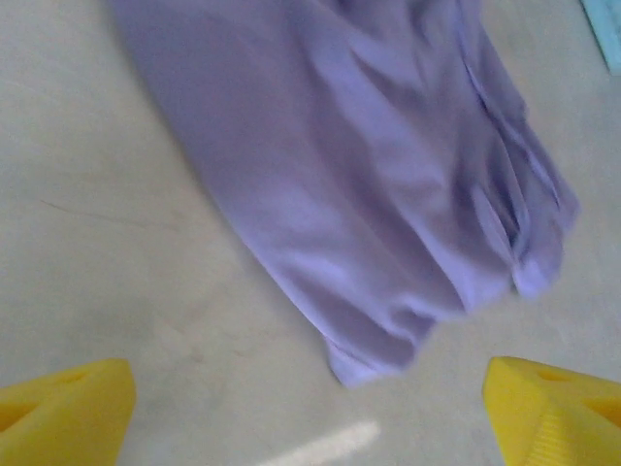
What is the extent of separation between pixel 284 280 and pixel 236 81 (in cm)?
11.0

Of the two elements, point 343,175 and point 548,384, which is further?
point 343,175

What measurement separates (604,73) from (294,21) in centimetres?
42.4

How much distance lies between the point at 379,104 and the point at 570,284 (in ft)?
0.836

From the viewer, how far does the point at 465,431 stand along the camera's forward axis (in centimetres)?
25.1

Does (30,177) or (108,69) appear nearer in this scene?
(30,177)

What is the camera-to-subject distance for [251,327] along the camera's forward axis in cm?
20.5

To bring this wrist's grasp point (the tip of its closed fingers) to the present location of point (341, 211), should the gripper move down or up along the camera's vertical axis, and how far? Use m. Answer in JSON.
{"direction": "up", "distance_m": 0.047}

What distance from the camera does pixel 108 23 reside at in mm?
204

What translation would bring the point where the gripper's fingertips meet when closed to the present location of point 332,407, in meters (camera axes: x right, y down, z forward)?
(0.015, 0.063, 0.122)

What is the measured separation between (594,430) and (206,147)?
0.190 m

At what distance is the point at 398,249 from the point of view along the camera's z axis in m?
0.218

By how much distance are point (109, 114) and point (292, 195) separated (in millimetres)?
104

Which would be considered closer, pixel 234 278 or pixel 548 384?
pixel 548 384

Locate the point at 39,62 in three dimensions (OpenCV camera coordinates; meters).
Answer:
(-0.131, -0.085, 0.186)

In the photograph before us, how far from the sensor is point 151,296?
18.7cm

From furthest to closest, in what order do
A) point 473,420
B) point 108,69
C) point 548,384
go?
point 473,420, point 108,69, point 548,384

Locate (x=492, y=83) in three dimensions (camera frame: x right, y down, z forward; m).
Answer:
(0.152, -0.122, 0.306)

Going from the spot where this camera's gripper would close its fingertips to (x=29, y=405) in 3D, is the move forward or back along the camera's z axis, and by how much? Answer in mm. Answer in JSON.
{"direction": "back", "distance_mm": 22}

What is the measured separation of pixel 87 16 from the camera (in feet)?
0.657

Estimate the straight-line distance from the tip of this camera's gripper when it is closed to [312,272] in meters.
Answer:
0.109

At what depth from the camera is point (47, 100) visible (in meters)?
0.184

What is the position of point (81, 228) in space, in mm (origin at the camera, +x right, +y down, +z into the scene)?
(-106, -3, 179)

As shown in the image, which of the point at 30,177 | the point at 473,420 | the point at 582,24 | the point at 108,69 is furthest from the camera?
the point at 582,24

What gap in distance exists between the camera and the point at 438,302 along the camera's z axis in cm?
22.7

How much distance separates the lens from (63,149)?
0.183 meters
